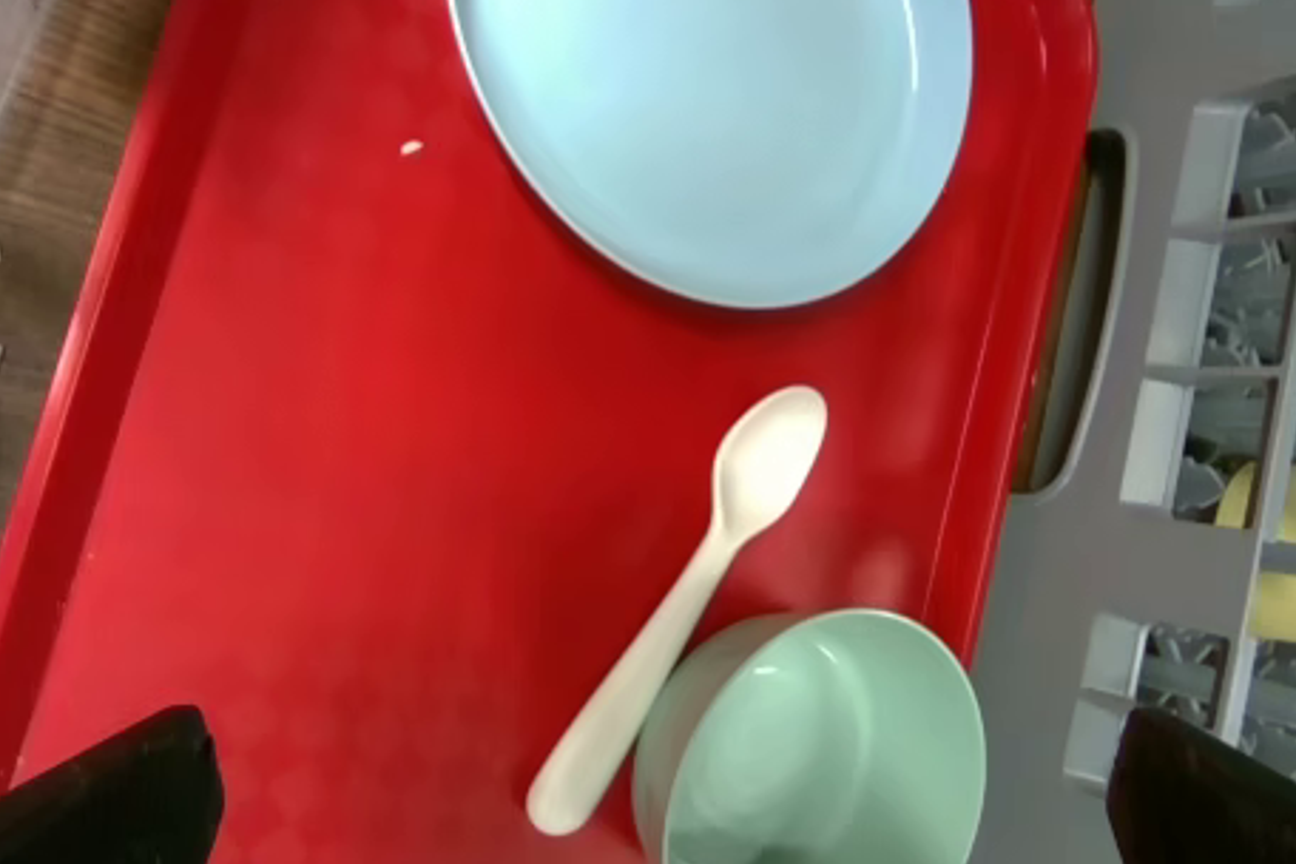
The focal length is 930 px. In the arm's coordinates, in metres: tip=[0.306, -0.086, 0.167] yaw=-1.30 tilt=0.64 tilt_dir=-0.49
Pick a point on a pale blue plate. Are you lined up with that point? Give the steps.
Pale blue plate: pixel (717, 58)
Where the gripper would land if lowered vertically: (371, 544)
Error right in the picture ≈ 0.106 m
Error up in the picture ≈ 0.152 m
Picture right, in the arm's axes = (cos(yaw), sin(yaw)) = (cos(-1.30), sin(-1.30)) = (0.267, -0.964)
Picture up, in the arm's axes = (-sin(yaw), cos(yaw)) = (0.964, 0.267)
Move = error right × picture right + error up × picture up = 0.106 × (0.267, -0.964) + 0.152 × (0.964, 0.267) = (0.175, -0.062) m
New position = tip + move = (0.306, -0.086) + (0.175, -0.062) = (0.481, -0.148) m
Length of the move = √(0.175² + (-0.062)²) = 0.186 m
Lined up (within 0.02 m)? 0.186 ≥ 0.02, so no
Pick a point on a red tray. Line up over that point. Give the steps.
Red tray: pixel (365, 498)
Where the gripper would land if lowered vertically: (371, 544)
Error right in the picture ≈ -0.002 m
Error up in the picture ≈ 0.013 m
Picture right, in the arm's axes = (cos(yaw), sin(yaw)) = (cos(-1.30), sin(-1.30)) = (0.267, -0.964)
Picture up, in the arm's axes = (-sin(yaw), cos(yaw)) = (0.964, 0.267)
Move = error right × picture right + error up × picture up = -0.002 × (0.267, -0.964) + 0.013 × (0.964, 0.267) = (0.012, 0.005) m
New position = tip + move = (0.306, -0.086) + (0.012, 0.005) = (0.318, -0.081) m
Length of the move = √(0.012² + 0.005²) = 0.013 m
Already lined up (within 0.02 m)? 0.013 < 0.02, so yes
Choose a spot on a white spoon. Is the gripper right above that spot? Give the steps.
White spoon: pixel (774, 439)
Where the gripper would land if lowered vertically: (371, 544)
Error right in the picture ≈ 0.125 m
Error up in the picture ≈ 0.030 m
Picture right, in the arm's axes = (cos(yaw), sin(yaw)) = (cos(-1.30), sin(-1.30)) = (0.267, -0.964)
Picture up, in the arm's axes = (-sin(yaw), cos(yaw)) = (0.964, 0.267)
Move = error right × picture right + error up × picture up = 0.125 × (0.267, -0.964) + 0.030 × (0.964, 0.267) = (0.062, -0.112) m
New position = tip + move = (0.306, -0.086) + (0.062, -0.112) = (0.368, -0.198) m
Length of the move = √(0.062² + (-0.112)²) = 0.128 m
Lined up (within 0.02 m)? 0.128 ≥ 0.02, so no
